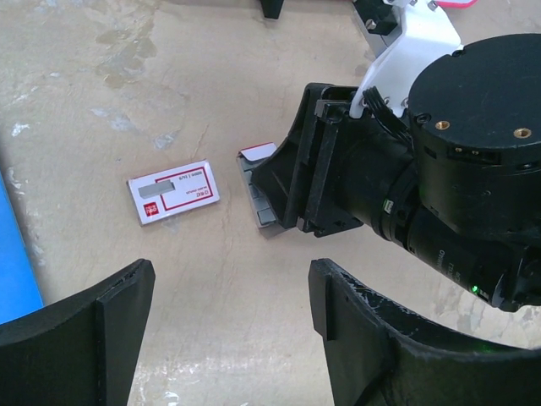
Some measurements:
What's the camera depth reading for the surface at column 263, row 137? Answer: 35.3cm
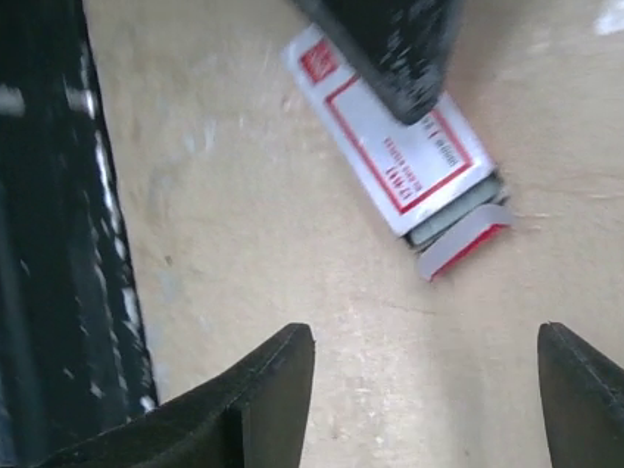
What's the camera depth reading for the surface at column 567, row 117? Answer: 18.9cm
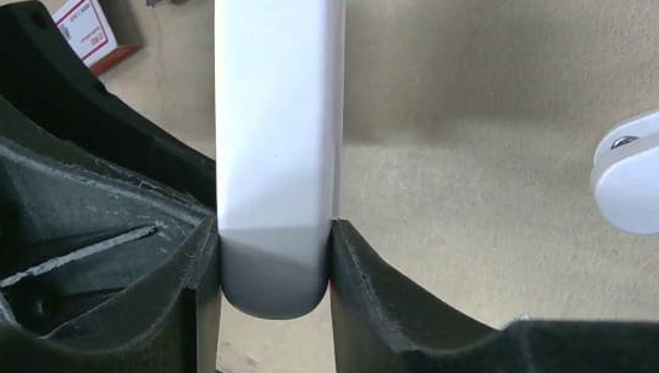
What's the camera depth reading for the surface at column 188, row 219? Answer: 15.5cm
